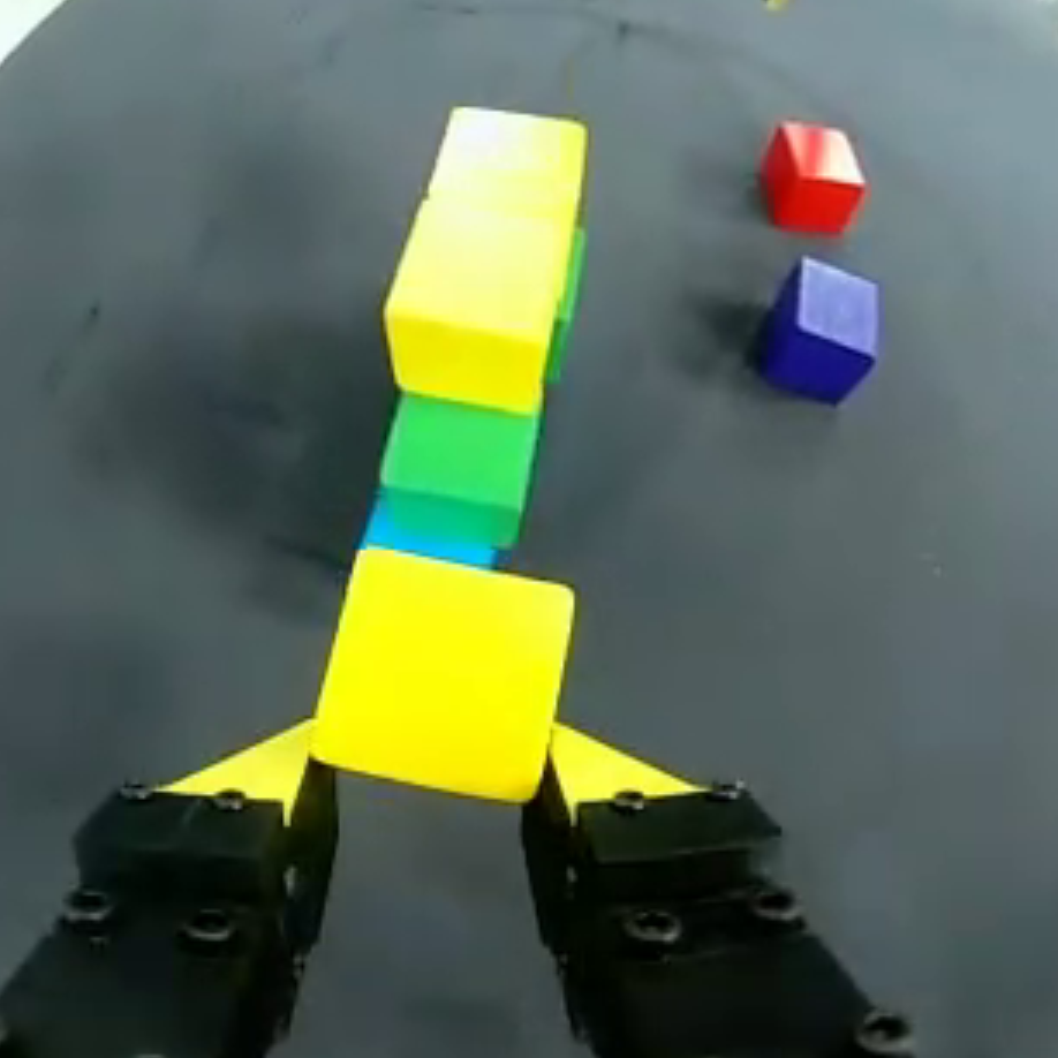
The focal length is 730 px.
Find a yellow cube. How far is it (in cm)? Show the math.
Position in the image: (447, 672)
Opposite edges: (333, 655), (557, 699)
Span in the image = √((557 - 333)² + (699 - 655)²) = 228 px
Actual span ≈ 3.1 cm
Depth = focal length × actual span / span in the image = 730 × 3.1 / 228 = 9.9 cm
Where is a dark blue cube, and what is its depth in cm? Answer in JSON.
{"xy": [817, 326], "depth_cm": 19.8}
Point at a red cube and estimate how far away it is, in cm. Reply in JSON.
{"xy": [810, 174], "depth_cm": 22.6}
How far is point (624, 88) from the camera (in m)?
0.29
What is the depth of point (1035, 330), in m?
0.23
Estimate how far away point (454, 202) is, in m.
0.15
